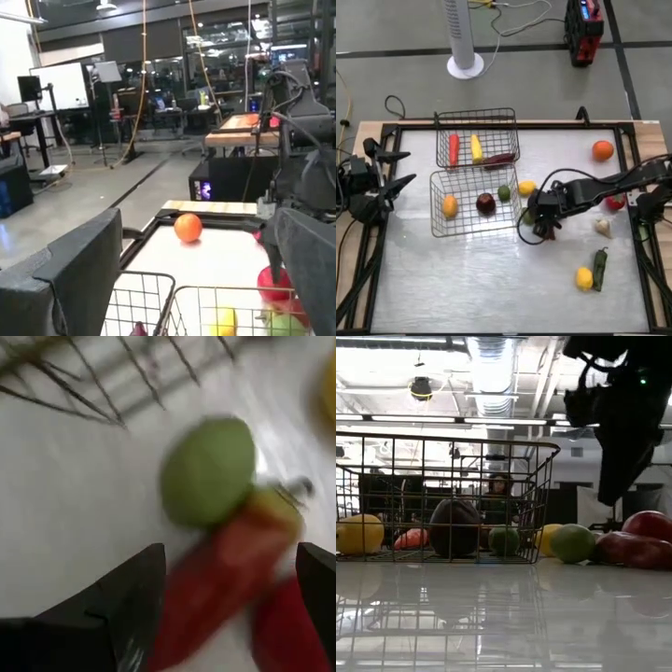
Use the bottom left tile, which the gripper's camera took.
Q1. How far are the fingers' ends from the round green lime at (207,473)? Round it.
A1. Distance from the claw tips to the round green lime at (207,473) is estimated at 5 centimeters.

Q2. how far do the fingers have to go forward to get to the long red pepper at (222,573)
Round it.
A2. Measured along the approach axis, the fingertips are short of the long red pepper at (222,573) by 3 centimeters.

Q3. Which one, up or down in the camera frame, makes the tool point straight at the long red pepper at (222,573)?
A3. In the wrist camera image, pointing straight at the long red pepper at (222,573) requires the gripper to move down.

